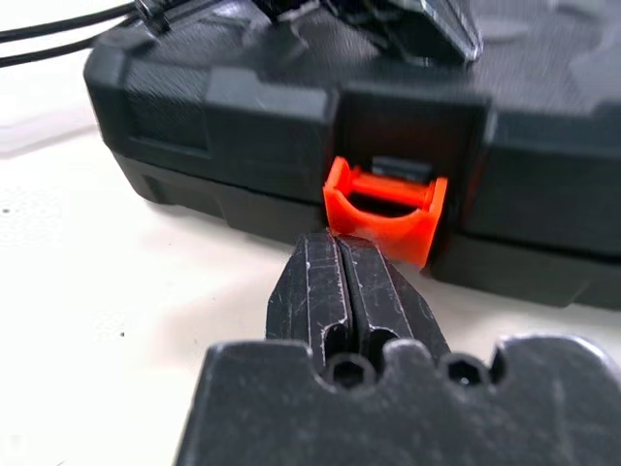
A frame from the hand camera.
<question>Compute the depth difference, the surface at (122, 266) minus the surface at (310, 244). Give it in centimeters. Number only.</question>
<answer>4.3</answer>
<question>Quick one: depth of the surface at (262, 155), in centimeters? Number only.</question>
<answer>11.3</answer>
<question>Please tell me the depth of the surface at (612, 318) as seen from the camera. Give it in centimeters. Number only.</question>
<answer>11.1</answer>
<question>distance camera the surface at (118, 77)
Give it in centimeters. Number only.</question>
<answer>11.9</answer>
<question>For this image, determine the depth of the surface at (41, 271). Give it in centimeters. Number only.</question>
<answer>13.0</answer>
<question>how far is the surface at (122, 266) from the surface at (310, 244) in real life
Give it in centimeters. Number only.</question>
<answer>7.7</answer>
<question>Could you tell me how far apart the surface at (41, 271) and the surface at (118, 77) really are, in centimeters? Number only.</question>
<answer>7.1</answer>
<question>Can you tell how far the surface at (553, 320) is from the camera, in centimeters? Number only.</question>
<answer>11.2</answer>
